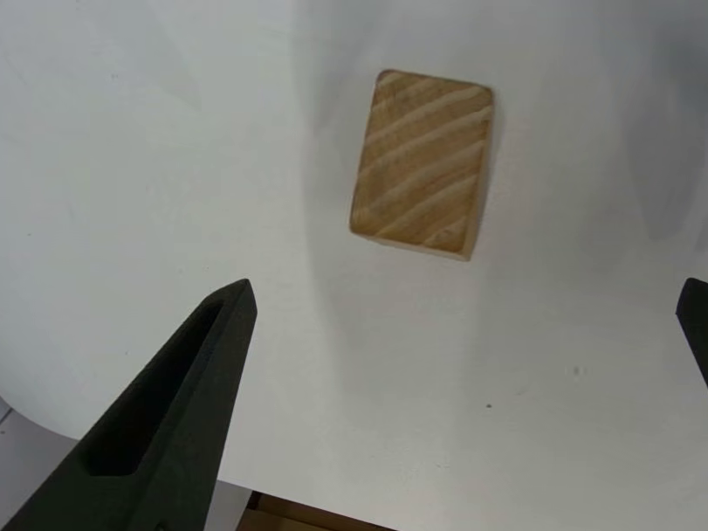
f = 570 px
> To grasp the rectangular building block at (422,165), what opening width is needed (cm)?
about 2.7 centimeters
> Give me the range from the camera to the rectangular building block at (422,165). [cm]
about 11.8 centimeters
